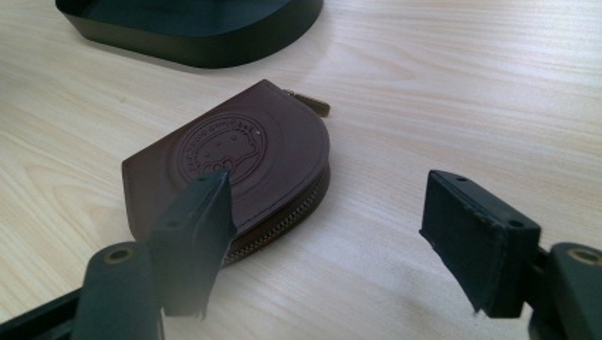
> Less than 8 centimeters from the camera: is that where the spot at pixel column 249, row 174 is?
No.
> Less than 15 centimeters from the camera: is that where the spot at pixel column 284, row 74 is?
No.
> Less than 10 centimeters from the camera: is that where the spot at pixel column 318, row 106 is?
No.
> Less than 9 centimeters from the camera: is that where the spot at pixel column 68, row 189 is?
No.
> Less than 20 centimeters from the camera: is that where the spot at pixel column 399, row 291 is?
Yes.
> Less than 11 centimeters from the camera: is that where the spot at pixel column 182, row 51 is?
No.
